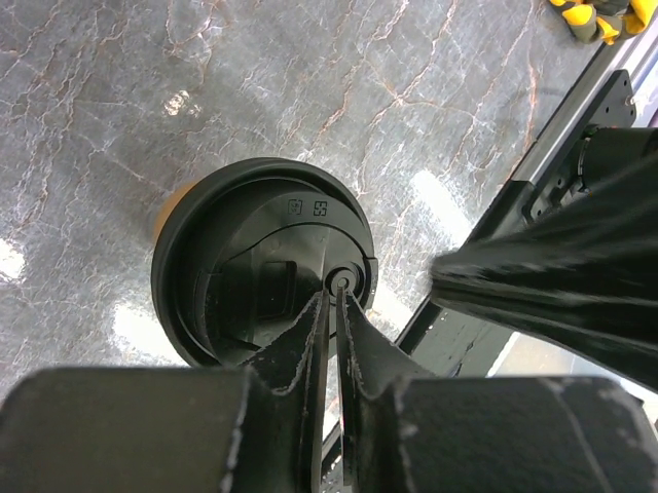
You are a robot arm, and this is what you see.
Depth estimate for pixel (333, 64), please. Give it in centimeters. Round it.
25cm
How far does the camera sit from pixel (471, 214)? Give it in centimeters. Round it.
35cm
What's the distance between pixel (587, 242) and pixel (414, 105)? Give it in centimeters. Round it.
22cm
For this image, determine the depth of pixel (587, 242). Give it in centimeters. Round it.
9cm
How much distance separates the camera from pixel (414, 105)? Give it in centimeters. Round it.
29cm
